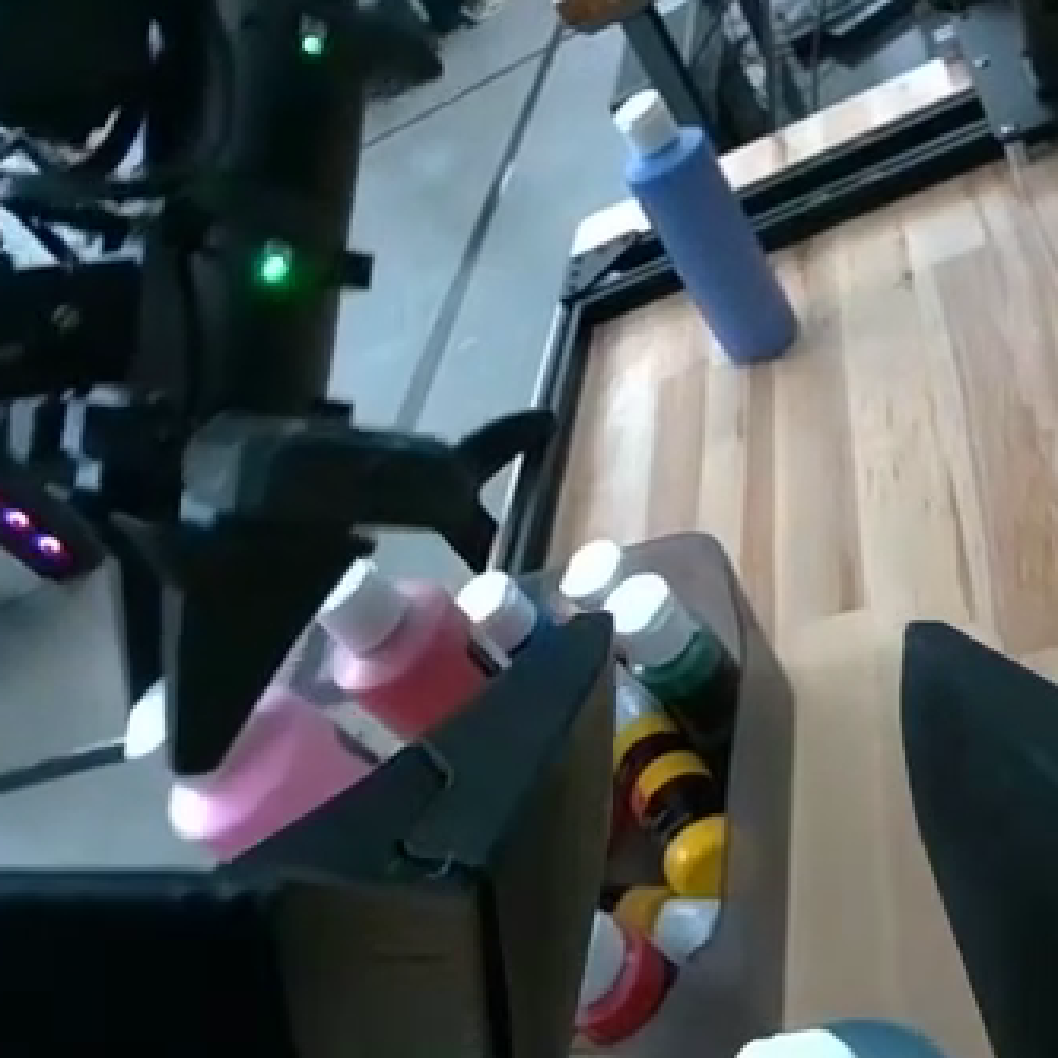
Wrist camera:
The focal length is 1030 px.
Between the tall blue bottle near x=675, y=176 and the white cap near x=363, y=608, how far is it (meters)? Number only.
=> 0.307
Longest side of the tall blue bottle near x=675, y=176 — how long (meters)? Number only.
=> 0.165
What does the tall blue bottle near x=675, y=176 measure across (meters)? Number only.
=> 0.048
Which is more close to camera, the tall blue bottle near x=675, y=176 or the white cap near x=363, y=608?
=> white cap
